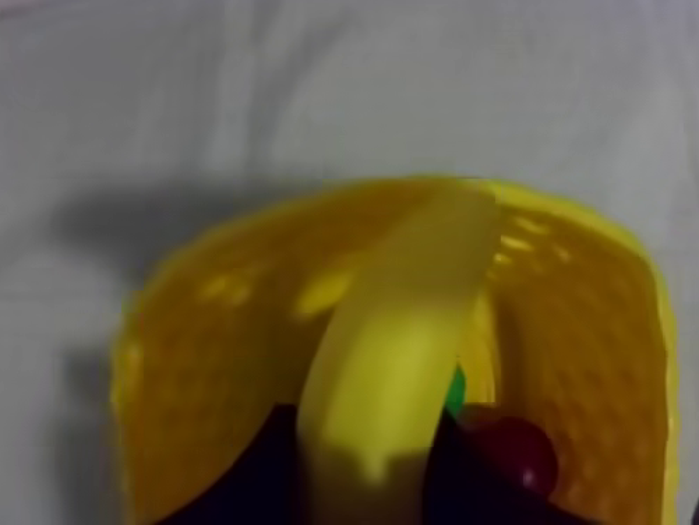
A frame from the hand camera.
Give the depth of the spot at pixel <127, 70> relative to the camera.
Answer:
roughly 31.8cm
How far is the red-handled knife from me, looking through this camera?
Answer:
I don't see the red-handled knife anywhere in the frame.
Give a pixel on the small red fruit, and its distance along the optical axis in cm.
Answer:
<519, 454>, 22.0cm
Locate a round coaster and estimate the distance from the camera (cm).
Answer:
There isn't a round coaster in this view.
